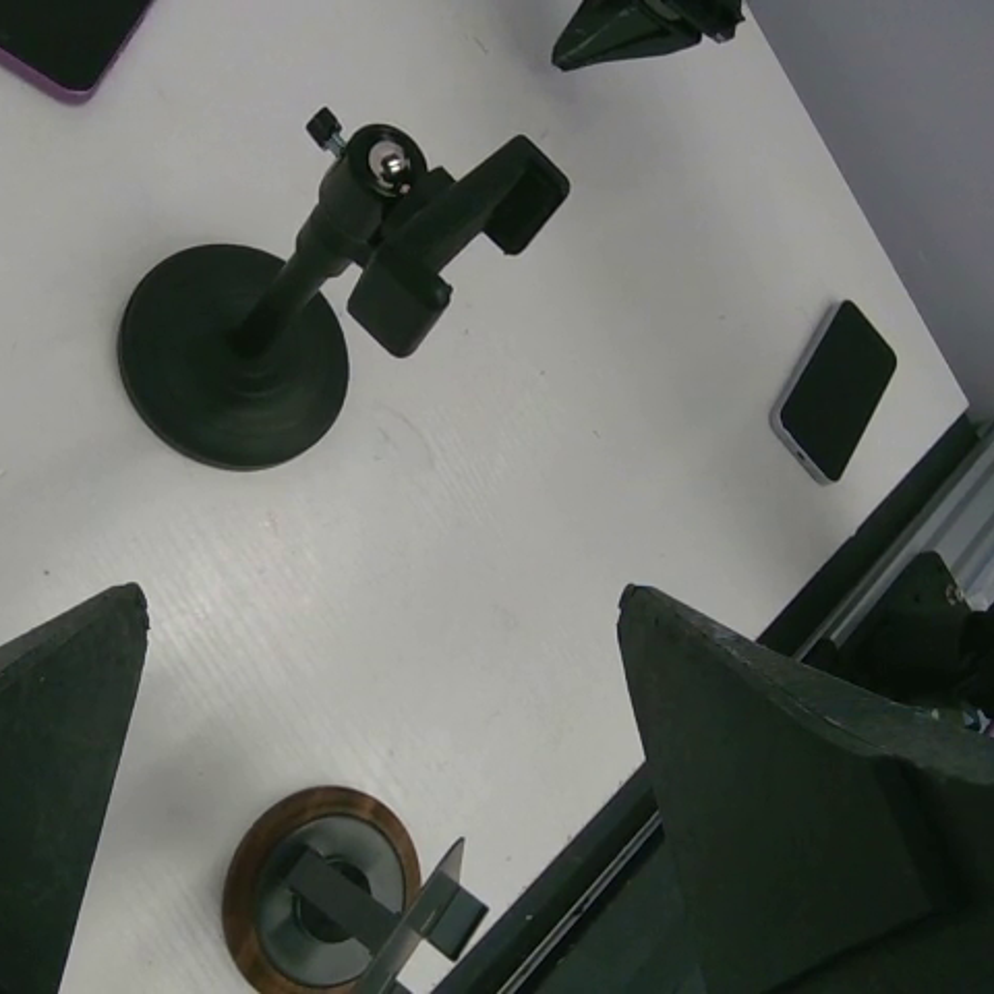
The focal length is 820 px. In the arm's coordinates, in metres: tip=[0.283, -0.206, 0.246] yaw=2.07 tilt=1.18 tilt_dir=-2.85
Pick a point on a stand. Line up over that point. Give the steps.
Stand: pixel (280, 353)
Spot straight below the gripper: (145, 668)
Error right in the picture ~ 0.048 m
Error up in the picture ~ 0.147 m
Picture right, in the arm's axes = (cos(yaw), sin(yaw)) = (cos(2.07), sin(2.07)) = (-0.479, 0.878)
Picture up, in the arm's axes = (-sin(yaw), cos(yaw)) = (-0.878, -0.479)
Move = error right * picture right + error up * picture up = 0.048 * (-0.479, 0.878) + 0.147 * (-0.878, -0.479) = (-0.152, -0.028) m
Goal = tip + move = (0.283, -0.206) + (-0.152, -0.028) = (0.131, -0.234) m
Distance to move = sqrt((-0.152)**2 + (-0.028)**2) = 0.155 m
Lined up to begin with (within 0.02 m)? 0.155 >= 0.02, so no
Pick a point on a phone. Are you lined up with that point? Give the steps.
Phone: pixel (50, 34)
Spot straight below the gripper: (145, 668)
Error right in the picture ~ -0.068 m
Error up in the picture ~ 0.289 m
Picture right, in the arm's axes = (cos(yaw), sin(yaw)) = (cos(2.07), sin(2.07)) = (-0.479, 0.878)
Picture up, in the arm's axes = (-sin(yaw), cos(yaw)) = (-0.878, -0.479)
Move = error right * picture right + error up * picture up = -0.068 * (-0.479, 0.878) + 0.289 * (-0.878, -0.479) = (-0.221, -0.198) m
Goal = tip + move = (0.283, -0.206) + (-0.221, -0.198) = (0.062, -0.404) m
Distance to move = sqrt((-0.221)**2 + (-0.198)**2) = 0.297 m
Lined up (within 0.02 m)? 0.297 >= 0.02, so no
